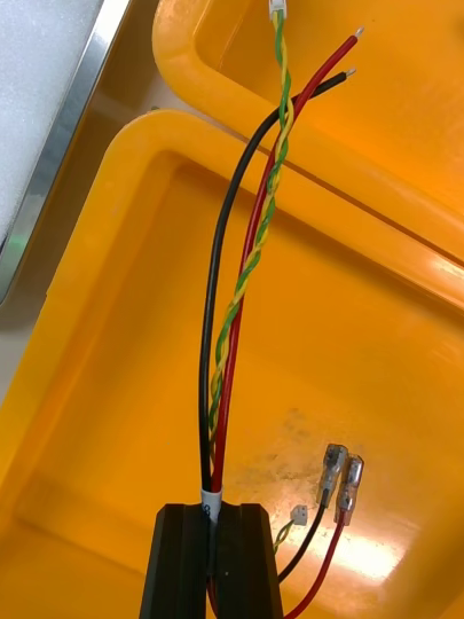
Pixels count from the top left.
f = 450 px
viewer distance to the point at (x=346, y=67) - 21.8 cm
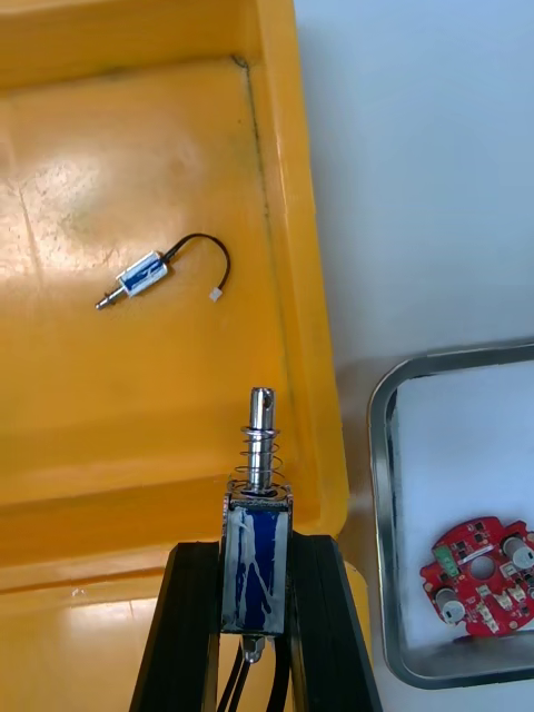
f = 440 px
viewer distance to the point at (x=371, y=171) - 27.5 cm
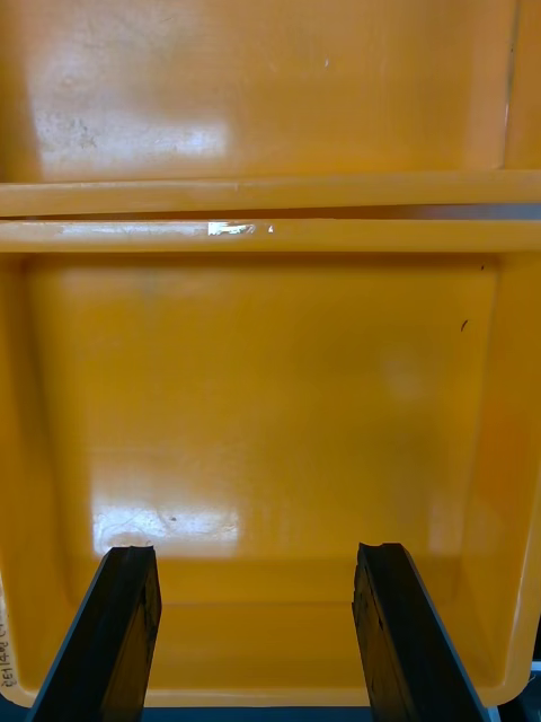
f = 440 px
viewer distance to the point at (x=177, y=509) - 32.3 cm
